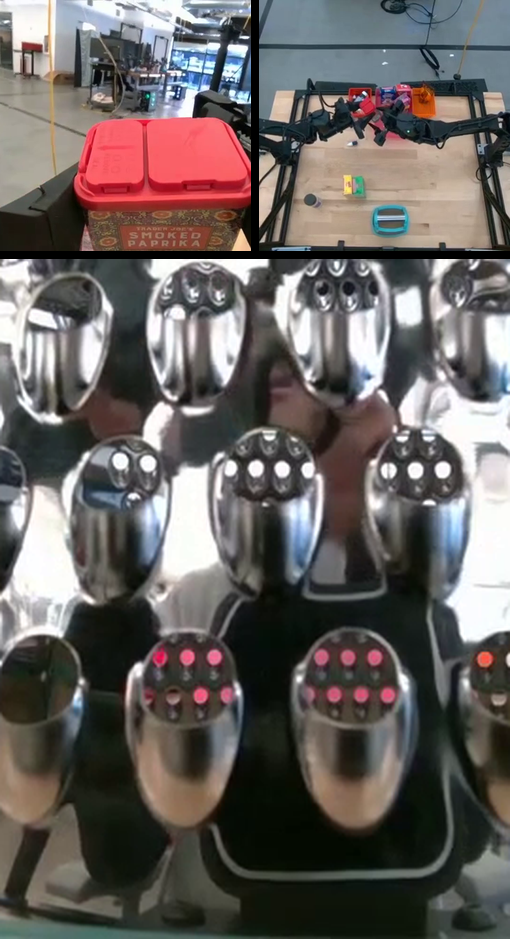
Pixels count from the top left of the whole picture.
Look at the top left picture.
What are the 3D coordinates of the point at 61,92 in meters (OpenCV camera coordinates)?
(-1.566, -0.817, 5.672)

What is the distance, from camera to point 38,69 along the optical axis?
6217 mm

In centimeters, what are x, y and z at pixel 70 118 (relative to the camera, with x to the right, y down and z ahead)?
(-93.2, -11.3, 392.9)

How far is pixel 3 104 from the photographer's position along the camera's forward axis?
422.5 cm

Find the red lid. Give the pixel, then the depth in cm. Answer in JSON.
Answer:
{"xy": [122, 208], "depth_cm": 7.6}

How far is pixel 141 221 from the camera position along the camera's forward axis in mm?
80

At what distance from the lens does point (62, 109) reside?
4.416m

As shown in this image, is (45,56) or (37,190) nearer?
(37,190)

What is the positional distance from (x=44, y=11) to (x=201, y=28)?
13.156 feet

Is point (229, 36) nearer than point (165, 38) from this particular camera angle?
Yes

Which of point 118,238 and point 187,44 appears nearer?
point 118,238

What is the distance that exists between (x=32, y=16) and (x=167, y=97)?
407.1 cm

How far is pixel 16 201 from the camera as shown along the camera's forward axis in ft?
0.222

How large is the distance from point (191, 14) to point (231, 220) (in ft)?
20.237

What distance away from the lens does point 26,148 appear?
2634mm

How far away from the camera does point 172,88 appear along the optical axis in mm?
5538

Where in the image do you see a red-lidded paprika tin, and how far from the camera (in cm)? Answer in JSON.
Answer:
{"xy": [164, 164], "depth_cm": 8.1}

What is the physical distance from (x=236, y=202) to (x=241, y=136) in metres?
0.105

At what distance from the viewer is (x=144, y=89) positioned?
5.048 metres
